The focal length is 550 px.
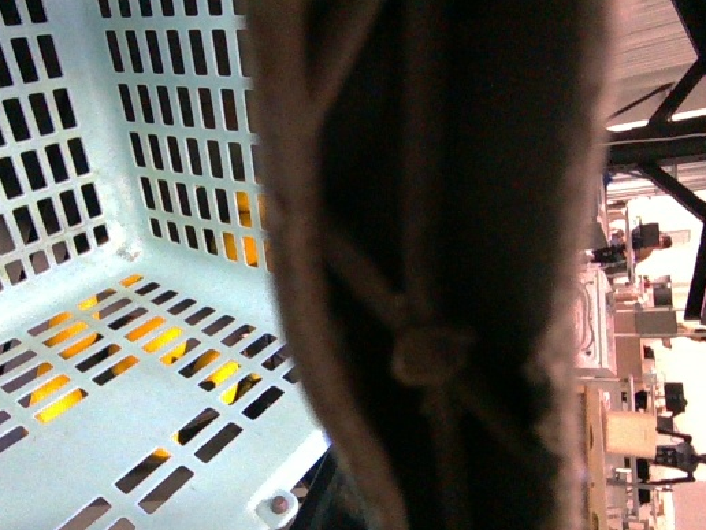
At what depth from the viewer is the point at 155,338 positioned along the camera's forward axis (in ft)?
0.955

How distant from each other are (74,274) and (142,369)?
3.56 inches

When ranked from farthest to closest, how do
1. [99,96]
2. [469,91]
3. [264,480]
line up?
1. [99,96]
2. [264,480]
3. [469,91]

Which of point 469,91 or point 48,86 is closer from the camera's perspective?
point 469,91

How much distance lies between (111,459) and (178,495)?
0.039m

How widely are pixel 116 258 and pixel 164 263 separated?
31 mm

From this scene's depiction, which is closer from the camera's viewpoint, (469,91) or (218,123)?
(469,91)

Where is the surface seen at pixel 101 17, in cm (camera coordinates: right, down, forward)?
(-13.1, -12.9, 28.5)

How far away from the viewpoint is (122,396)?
259 mm

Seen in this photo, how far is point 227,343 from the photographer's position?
28.4 centimetres

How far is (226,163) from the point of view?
0.940ft

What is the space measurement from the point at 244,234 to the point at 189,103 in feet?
0.244

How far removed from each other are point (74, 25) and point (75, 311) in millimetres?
154

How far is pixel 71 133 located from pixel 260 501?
0.734ft

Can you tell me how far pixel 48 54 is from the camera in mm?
282

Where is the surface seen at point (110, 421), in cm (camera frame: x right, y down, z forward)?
(-11.2, 7.2, 24.7)

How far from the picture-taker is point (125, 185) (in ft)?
1.085

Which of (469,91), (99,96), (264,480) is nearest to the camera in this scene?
(469,91)

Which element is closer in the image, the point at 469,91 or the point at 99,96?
the point at 469,91

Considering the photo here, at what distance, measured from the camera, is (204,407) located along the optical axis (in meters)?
0.252

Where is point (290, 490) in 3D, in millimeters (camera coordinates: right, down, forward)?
(-25, 90, 215)

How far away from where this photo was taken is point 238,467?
0.734 ft

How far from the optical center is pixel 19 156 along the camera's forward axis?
0.284 metres
